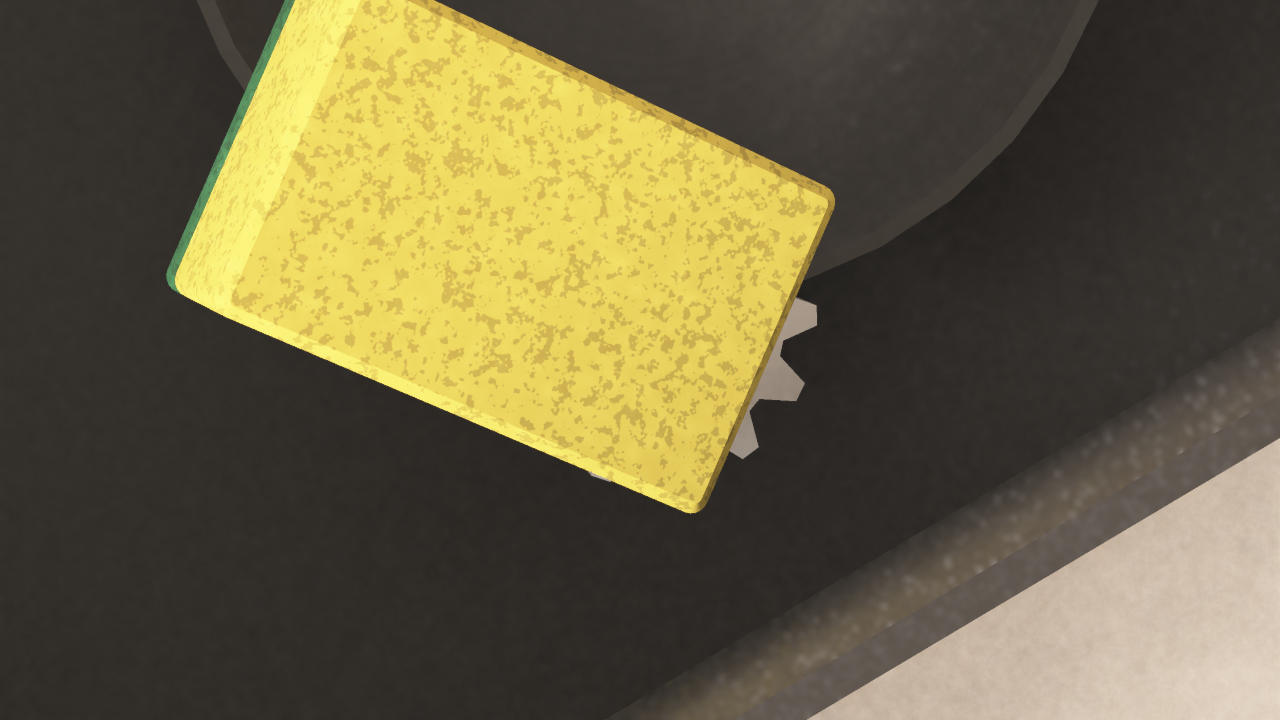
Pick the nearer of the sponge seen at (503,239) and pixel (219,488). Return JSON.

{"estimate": "sponge seen at (503,239)"}

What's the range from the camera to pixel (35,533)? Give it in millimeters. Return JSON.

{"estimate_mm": 646}

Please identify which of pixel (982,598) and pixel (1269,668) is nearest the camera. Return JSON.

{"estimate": "pixel (982,598)"}

